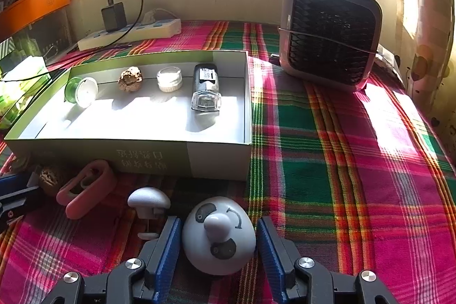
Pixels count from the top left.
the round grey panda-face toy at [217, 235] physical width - 4cm.
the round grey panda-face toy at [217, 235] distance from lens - 10cm.
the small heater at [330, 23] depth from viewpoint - 17cm.
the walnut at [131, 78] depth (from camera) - 21cm.
